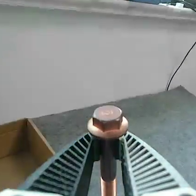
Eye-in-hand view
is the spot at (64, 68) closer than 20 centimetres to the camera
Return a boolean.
false
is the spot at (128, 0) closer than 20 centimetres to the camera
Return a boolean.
false
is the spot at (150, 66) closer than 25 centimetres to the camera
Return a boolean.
false
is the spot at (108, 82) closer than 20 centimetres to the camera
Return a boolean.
false
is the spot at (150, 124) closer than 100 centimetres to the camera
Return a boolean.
true
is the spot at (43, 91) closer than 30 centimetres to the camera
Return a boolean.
false
